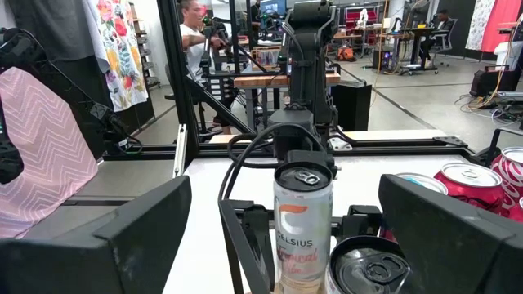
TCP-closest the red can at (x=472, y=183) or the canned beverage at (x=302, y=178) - the canned beverage
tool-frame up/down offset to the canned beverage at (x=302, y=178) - 6.1 cm down
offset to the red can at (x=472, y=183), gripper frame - 21.3 cm right, 7.8 cm down and 15.1 cm forward
